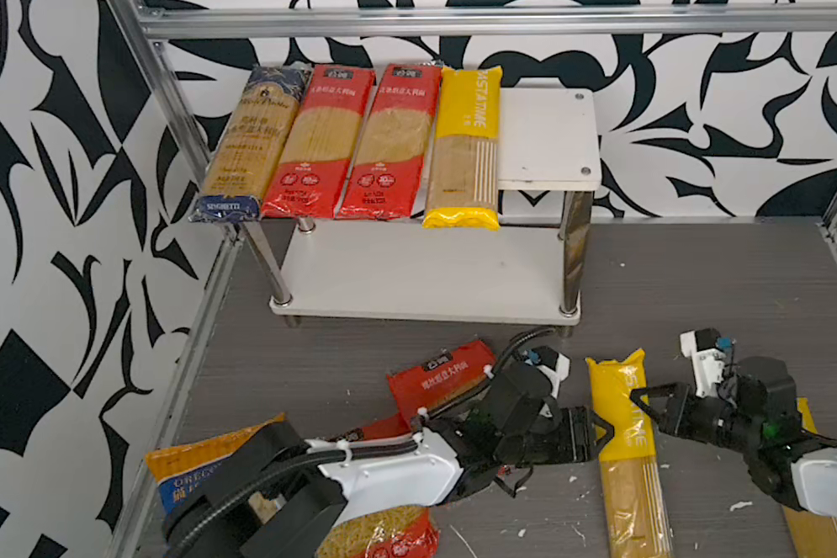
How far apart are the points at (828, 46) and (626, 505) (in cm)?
77.9
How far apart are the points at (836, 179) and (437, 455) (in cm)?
99.5
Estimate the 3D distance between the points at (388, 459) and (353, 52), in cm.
70.8
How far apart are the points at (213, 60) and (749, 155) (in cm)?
94.0
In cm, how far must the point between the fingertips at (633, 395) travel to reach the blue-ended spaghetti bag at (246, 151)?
60.7
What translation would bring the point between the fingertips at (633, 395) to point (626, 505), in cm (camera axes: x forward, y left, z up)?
-4.4, 1.9, -13.9
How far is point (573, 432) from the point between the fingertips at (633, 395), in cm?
16.6
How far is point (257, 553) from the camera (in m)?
0.45
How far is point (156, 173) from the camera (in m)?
1.04
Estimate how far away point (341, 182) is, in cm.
78.4
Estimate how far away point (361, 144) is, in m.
0.83
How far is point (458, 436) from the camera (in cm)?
67.5
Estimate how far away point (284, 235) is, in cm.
112.3
